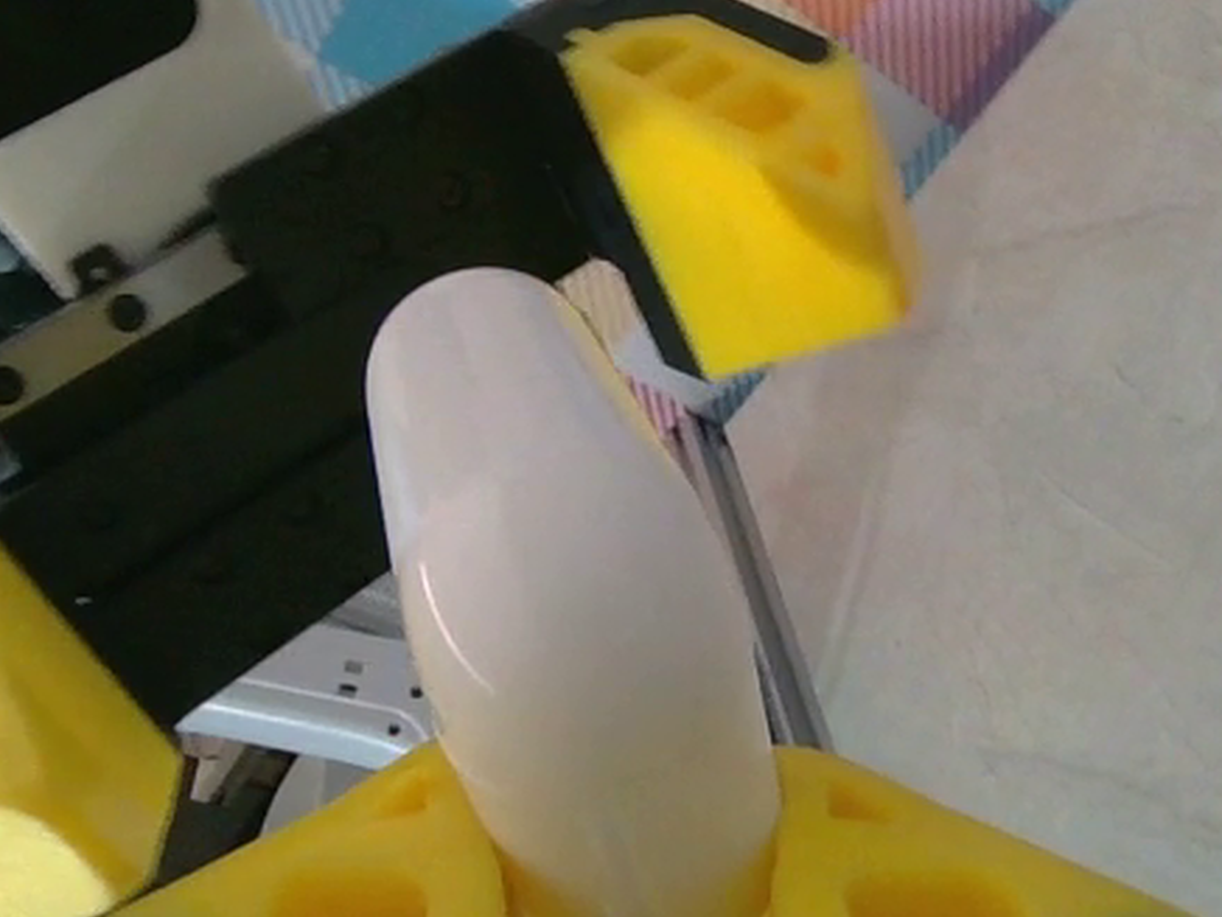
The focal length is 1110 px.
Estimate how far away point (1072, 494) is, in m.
0.464
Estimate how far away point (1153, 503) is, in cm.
42.8
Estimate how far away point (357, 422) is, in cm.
17.4
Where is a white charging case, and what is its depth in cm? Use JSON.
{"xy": [559, 593], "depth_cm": 6.5}
